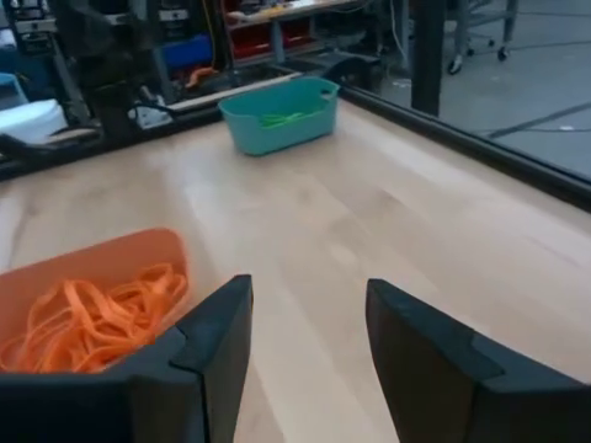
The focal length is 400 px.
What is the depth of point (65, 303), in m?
0.296
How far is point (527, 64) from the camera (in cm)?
342.1
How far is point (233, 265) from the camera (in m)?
0.344
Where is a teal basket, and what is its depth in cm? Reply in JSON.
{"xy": [288, 103], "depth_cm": 60.3}
